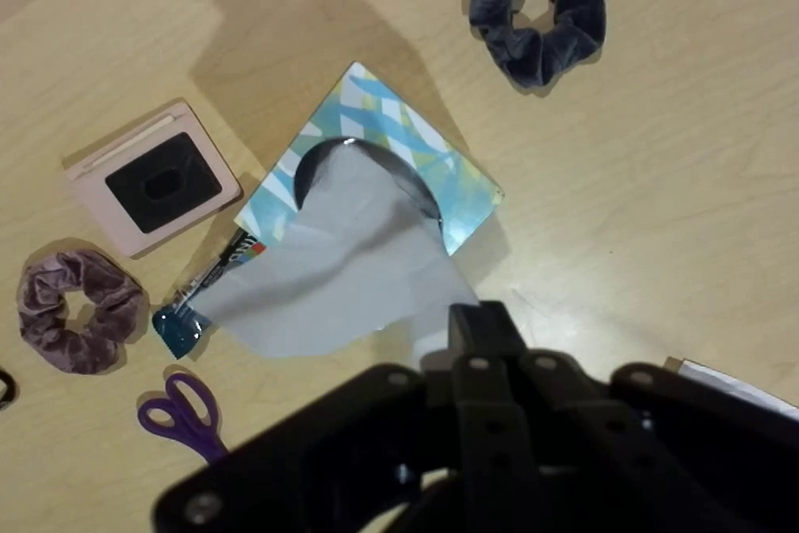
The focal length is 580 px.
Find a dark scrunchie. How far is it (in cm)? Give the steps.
Location: (79, 351)
Edge pixels: (23, 281), (127, 337)
Size in pixels = √((127 − 23)² + (337 − 281)²) = 118 px
True size ≈ 9.2 cm
Distance from the camera = focal length × true size / size in pixels = 580 × 9.2 / 118 = 45.2 cm
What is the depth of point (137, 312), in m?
0.485
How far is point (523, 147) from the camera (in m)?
0.444
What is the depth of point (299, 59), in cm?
42.2
